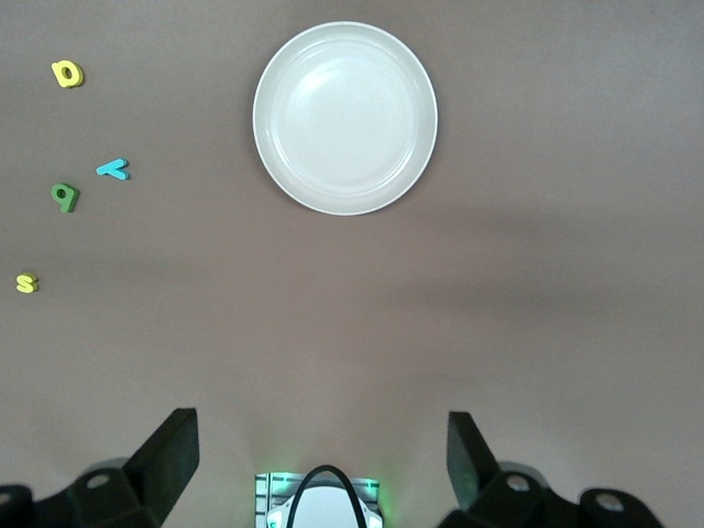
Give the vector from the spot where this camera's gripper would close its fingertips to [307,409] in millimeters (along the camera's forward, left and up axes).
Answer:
(455, 58, -150)

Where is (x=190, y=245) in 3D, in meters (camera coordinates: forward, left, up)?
(0.528, 0.204, 0.025)

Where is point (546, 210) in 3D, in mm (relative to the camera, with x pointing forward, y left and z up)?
(513, -232, 67)

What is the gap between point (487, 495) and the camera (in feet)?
0.333

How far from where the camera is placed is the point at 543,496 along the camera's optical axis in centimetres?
10.1

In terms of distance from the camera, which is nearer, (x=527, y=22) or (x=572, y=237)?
(x=527, y=22)

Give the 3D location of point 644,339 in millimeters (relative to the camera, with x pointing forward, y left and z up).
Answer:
(578, -397, -101)

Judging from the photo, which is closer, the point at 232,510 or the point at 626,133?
the point at 626,133

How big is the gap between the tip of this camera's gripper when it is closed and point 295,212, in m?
0.376

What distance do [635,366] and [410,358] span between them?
12.53 inches

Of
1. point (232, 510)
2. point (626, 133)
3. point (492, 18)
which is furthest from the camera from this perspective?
point (232, 510)

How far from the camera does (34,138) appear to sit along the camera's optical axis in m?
0.479

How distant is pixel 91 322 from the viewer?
56.5cm

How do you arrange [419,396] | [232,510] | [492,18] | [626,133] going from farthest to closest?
[232,510] → [419,396] → [626,133] → [492,18]

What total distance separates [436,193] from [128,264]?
394mm

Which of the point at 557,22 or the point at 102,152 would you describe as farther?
the point at 102,152

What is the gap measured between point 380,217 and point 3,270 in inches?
18.94

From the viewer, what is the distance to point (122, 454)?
646mm

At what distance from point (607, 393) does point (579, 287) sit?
0.598ft

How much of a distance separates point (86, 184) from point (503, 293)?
1.737 feet

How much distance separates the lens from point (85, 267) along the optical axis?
0.536 meters

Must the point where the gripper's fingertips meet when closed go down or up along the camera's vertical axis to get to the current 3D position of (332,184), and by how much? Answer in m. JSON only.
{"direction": "up", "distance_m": 0.154}

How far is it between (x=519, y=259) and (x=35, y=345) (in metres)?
0.656

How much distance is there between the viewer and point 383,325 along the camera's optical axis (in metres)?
0.569

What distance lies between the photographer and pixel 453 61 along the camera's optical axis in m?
0.454

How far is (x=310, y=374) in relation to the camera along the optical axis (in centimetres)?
59.7

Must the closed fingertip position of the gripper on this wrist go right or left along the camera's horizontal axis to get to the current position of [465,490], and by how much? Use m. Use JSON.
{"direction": "right", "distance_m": 0.043}
